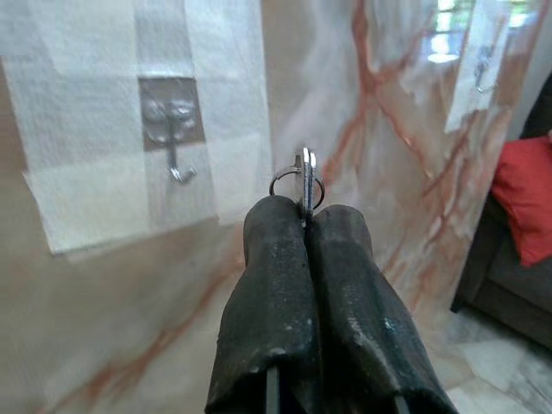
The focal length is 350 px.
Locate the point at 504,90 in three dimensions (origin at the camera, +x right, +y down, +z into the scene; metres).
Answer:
(0.238, -0.120, 0.361)

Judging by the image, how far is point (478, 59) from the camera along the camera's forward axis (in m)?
0.287

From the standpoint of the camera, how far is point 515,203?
0.927 meters

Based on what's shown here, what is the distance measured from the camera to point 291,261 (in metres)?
0.068

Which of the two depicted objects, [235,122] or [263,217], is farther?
[235,122]

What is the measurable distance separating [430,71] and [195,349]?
0.230 metres

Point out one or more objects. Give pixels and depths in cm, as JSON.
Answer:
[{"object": "hook", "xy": [172, 138], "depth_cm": 12.6}]

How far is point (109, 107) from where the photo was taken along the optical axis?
4.25 inches

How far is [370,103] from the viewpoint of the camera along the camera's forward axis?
0.205 metres

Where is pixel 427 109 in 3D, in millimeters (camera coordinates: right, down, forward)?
(111, -71, 256)

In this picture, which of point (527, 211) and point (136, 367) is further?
point (527, 211)

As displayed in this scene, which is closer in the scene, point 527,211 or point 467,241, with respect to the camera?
point 467,241

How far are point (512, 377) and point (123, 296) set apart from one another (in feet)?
4.307

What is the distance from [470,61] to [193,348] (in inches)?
11.42

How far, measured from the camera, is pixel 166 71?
11.6 cm

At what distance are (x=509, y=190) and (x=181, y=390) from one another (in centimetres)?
102.0

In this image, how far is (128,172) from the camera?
119 mm

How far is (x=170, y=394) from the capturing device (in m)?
0.176
